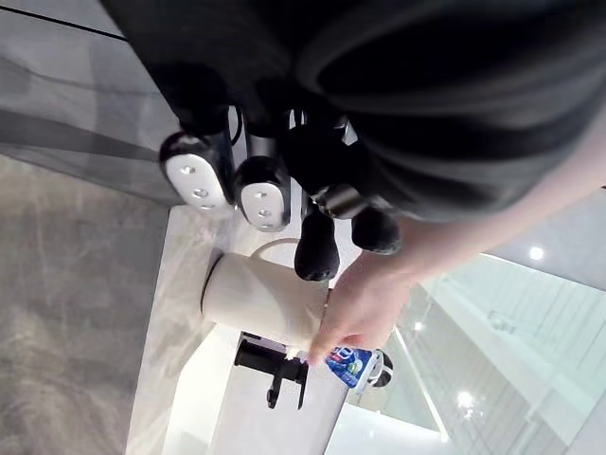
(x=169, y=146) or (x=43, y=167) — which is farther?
(x=43, y=167)

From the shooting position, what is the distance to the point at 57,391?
193 millimetres

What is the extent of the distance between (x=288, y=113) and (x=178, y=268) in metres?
0.15

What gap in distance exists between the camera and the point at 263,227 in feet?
0.39

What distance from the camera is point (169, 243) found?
0.17 m

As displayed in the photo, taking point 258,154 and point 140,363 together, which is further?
point 140,363

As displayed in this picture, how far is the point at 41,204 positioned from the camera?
16.6 cm

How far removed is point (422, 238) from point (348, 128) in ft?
0.39

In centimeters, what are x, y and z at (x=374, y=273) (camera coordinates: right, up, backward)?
(4.5, -2.4, -20.2)

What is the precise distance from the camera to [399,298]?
21.3cm

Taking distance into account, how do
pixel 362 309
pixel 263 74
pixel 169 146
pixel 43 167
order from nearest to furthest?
pixel 263 74 → pixel 169 146 → pixel 43 167 → pixel 362 309

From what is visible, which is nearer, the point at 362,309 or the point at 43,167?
the point at 43,167

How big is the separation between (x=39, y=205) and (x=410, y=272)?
0.23 meters

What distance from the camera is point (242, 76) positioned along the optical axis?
0.220 ft

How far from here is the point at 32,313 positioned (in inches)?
7.10

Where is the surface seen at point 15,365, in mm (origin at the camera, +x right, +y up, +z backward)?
(-198, -84, -189)

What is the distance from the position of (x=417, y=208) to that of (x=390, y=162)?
0.044 ft

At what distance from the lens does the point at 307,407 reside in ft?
2.57

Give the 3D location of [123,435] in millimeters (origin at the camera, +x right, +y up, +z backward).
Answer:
(-130, -136, -199)

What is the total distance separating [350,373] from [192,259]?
18.3 centimetres

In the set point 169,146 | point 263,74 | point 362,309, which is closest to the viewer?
point 263,74

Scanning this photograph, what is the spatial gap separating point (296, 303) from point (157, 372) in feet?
0.37

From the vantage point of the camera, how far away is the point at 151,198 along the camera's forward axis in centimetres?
16.0
